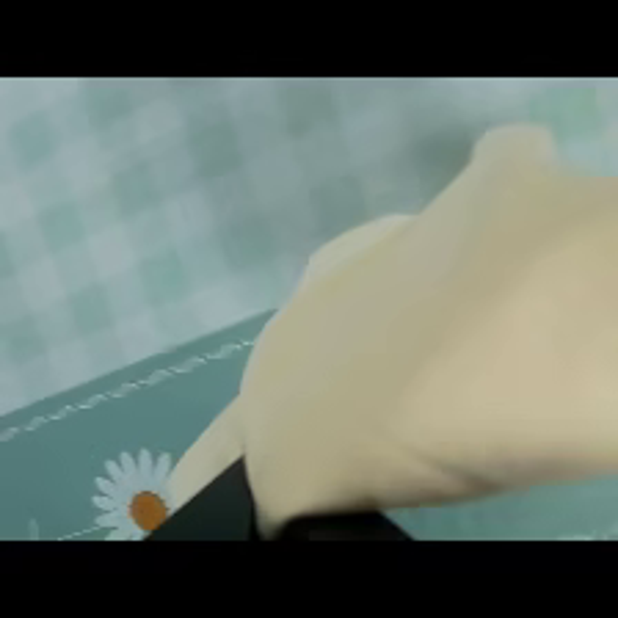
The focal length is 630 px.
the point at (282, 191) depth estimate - 20.3 in
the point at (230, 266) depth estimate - 21.2 in
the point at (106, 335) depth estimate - 23.0 in
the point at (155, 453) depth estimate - 23.1 in
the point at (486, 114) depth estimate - 18.0 in
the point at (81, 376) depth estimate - 23.5 in
